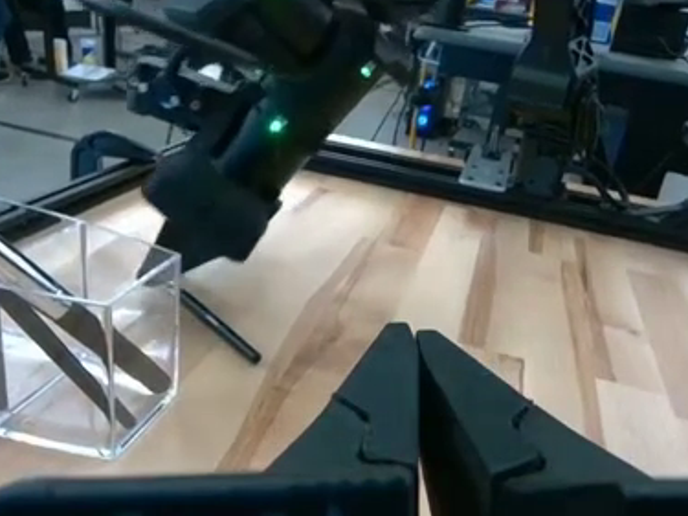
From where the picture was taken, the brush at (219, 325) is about 35.5 centimetres away.
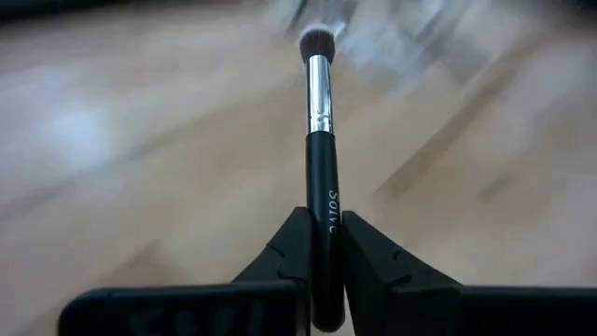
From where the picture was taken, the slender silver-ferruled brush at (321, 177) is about 10.6 centimetres away.
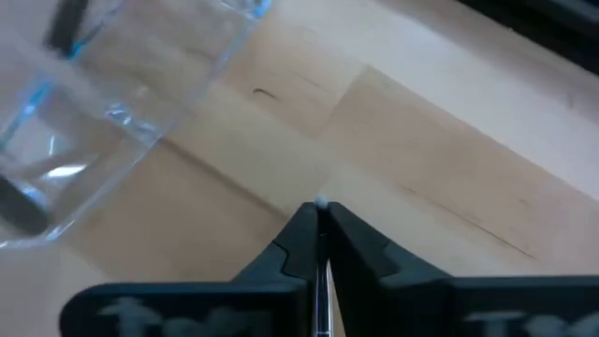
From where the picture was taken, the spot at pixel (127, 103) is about 13.1 centimetres away.
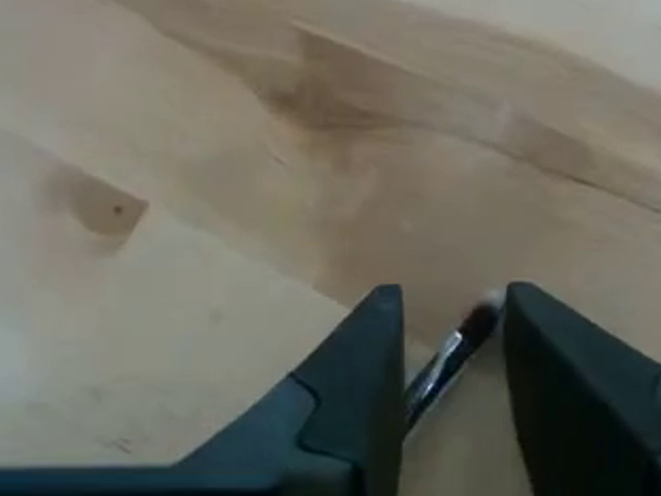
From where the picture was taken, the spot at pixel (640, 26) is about 11.9 centimetres away.
